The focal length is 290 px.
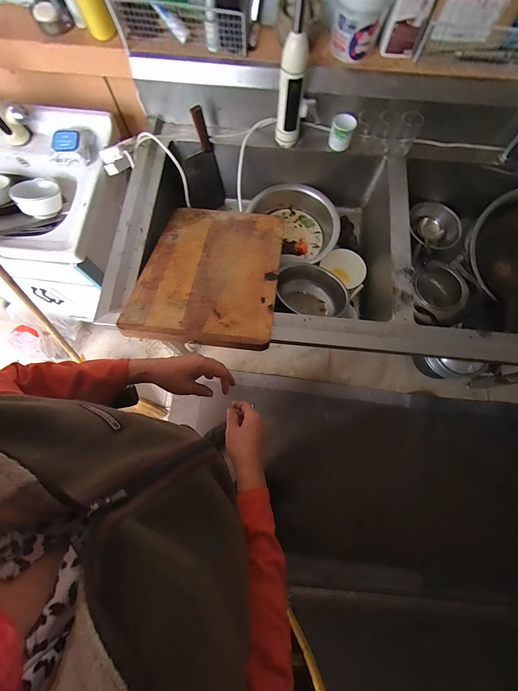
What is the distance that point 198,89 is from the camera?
79.0 cm

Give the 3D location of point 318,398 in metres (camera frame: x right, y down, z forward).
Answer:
(0.293, 0.259, 1.419)

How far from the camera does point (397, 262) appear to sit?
75.0 cm

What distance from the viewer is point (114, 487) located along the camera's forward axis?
0.227 m

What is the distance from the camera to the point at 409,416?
1546mm

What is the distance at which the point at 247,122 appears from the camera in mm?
851

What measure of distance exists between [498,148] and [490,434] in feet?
4.046

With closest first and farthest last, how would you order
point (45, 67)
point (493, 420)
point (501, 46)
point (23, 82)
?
point (501, 46), point (45, 67), point (23, 82), point (493, 420)

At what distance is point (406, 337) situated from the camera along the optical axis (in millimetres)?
699

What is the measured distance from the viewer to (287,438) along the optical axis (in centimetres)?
143.6

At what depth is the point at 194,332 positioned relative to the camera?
63.4cm

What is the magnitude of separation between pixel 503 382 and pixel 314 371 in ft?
2.781

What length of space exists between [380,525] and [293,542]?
425 millimetres

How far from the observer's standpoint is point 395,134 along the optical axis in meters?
0.823

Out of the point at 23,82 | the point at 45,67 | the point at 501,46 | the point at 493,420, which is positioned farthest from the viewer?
the point at 493,420

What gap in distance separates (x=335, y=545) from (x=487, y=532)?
0.662 metres

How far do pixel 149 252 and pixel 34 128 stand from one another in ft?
2.129

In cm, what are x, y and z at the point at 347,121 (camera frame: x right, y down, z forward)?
(23.6, -60.0, 76.9)

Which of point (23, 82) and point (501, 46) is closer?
point (501, 46)

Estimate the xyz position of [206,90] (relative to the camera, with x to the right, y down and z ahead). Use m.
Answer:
(-0.145, -0.697, 0.787)

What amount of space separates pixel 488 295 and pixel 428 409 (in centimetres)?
83.3

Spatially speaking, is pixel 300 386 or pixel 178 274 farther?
pixel 300 386

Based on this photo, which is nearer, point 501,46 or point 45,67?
point 501,46
